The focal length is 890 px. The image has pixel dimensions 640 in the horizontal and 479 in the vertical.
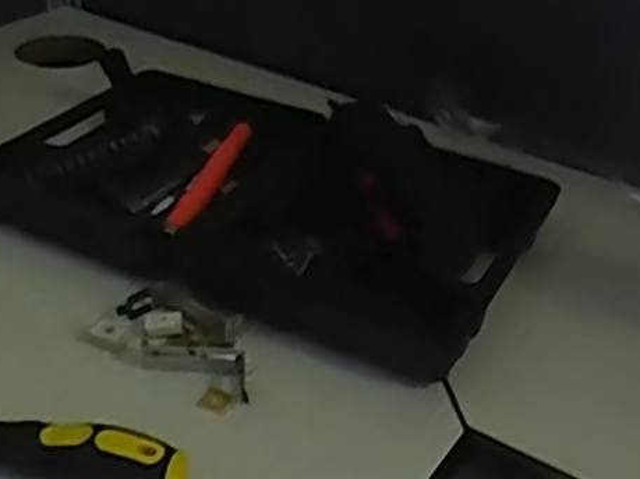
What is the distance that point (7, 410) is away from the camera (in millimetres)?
441

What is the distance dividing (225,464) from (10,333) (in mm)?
155

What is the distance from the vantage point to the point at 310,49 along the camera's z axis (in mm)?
863

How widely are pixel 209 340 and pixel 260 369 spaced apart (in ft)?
0.12

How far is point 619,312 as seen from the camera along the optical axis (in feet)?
1.87

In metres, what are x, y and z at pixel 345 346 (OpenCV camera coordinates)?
(0.013, 0.056, 0.466)

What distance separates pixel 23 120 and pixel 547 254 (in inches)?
15.89

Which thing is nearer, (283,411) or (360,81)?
(283,411)

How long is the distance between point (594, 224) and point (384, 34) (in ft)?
0.91

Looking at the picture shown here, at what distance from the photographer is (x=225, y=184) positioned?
583 millimetres

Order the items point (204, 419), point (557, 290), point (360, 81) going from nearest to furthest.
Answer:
point (204, 419)
point (557, 290)
point (360, 81)

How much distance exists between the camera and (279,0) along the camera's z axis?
2.884 ft

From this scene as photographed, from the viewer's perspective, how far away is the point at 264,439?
0.42 metres

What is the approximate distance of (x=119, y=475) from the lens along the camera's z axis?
37.9 cm

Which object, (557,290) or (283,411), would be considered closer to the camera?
(283,411)

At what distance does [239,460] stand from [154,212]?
7.69 inches

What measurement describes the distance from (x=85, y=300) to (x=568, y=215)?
313mm

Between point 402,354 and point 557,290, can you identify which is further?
point 557,290

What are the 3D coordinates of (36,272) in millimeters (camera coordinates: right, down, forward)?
(-167, 19, 524)

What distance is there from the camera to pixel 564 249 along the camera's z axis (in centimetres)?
58.5

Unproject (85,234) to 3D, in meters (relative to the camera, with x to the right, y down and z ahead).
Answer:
(-0.143, -0.003, 0.540)

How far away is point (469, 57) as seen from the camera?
2.272ft

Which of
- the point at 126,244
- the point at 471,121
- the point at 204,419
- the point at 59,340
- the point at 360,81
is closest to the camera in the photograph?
the point at 204,419
